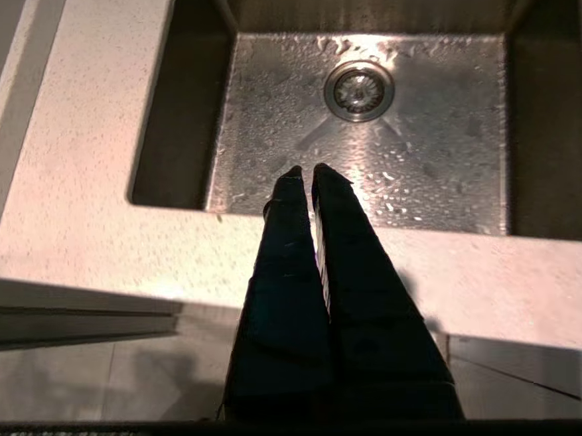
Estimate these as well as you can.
Edge to edge, how wide is the round drain located at <360, 83>, in centimetres? Reply in plain English.
A gripper closing on the round drain located at <360, 83> needs an opening of about 11.3 cm.

What's the depth of the round drain located at <360, 83> in this frame, in centimetres? Reply in plain English.
The round drain located at <360, 83> sits 70.5 cm from the camera.

